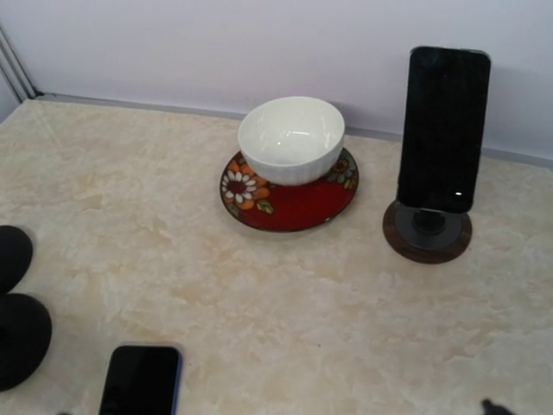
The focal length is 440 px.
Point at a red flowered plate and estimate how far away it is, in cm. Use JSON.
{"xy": [263, 205], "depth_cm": 49.6}
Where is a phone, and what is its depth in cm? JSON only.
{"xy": [448, 78], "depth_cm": 34.5}
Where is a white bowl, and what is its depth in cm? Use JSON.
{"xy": [290, 137], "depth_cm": 51.7}
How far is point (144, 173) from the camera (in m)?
0.573
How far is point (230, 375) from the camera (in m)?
0.379
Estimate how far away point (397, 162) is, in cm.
52.2
